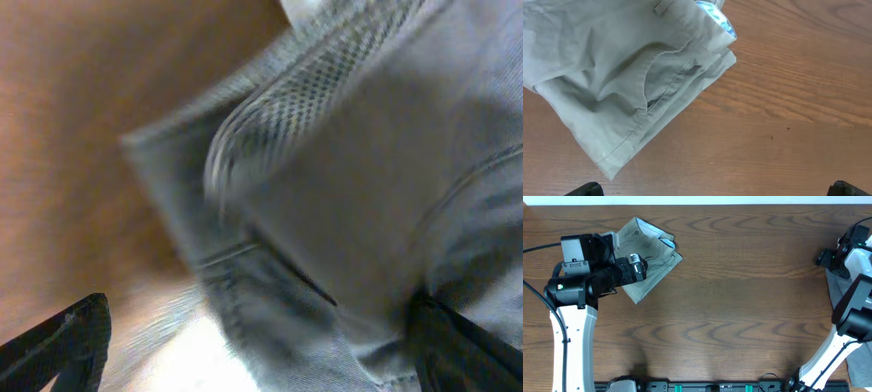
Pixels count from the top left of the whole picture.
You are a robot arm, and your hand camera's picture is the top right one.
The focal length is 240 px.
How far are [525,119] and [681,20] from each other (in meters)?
0.235

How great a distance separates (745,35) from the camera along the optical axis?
42.4 centimetres

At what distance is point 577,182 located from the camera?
313mm

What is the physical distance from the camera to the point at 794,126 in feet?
1.362

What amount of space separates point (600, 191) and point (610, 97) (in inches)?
8.68

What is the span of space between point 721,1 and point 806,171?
0.321 meters

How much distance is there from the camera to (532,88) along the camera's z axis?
0.885 feet

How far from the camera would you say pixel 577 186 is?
1.024 ft

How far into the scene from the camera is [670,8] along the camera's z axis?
1.084ft

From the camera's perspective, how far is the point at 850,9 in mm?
512

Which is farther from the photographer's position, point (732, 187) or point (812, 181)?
point (812, 181)

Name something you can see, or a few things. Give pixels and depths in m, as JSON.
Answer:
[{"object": "olive-khaki shorts", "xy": [619, 73], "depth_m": 0.306}]

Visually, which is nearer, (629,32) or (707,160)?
(629,32)

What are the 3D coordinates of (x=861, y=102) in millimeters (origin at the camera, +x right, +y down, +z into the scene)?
(342, 9, 469)

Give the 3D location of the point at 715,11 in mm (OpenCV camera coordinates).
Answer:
(27, -125, 351)

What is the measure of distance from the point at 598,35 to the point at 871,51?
548 mm

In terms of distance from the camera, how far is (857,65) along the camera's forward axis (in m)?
0.486

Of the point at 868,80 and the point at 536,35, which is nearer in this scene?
the point at 536,35
